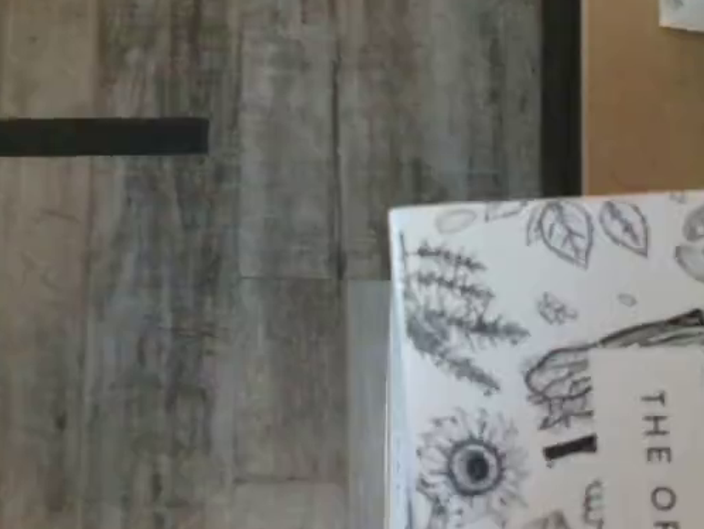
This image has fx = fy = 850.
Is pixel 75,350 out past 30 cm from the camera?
yes
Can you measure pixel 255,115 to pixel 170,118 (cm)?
4.2
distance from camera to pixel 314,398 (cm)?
41.4
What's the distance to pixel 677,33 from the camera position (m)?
0.361
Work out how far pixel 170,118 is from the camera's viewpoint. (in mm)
430
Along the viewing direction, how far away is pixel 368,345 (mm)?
418
